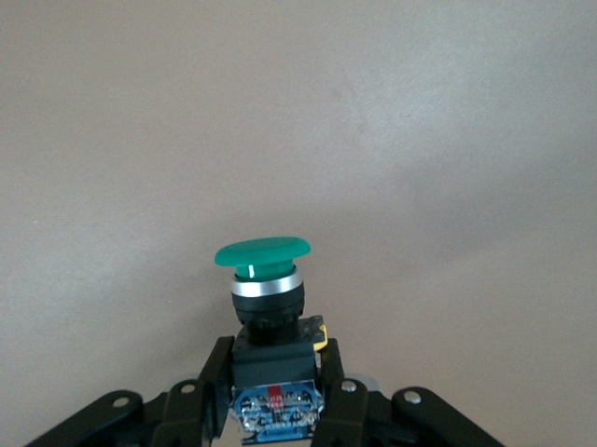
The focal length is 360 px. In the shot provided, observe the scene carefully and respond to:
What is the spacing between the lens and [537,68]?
0.857 feet

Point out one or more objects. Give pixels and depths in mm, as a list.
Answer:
- button [264,270]: 144 mm

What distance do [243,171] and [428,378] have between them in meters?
0.23

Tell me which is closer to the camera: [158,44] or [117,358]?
[158,44]

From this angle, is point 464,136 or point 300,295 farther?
point 464,136

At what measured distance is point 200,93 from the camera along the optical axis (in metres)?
0.28

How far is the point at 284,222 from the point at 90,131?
169 millimetres

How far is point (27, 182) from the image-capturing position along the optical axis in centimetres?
29.2

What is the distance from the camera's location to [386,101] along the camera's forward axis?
0.885ft

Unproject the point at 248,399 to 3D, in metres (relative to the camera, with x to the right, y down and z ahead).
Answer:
(-0.020, 0.068, 0.140)

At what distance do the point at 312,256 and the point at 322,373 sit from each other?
159 millimetres

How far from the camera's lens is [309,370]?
0.452ft

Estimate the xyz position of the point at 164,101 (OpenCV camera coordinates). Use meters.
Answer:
(-0.105, -0.095, 0.278)

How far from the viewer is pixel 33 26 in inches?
10.83

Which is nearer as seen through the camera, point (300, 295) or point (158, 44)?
point (300, 295)

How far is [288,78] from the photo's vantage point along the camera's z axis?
0.889 ft

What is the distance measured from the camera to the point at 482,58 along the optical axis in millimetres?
262

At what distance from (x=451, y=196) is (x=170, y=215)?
22.1cm
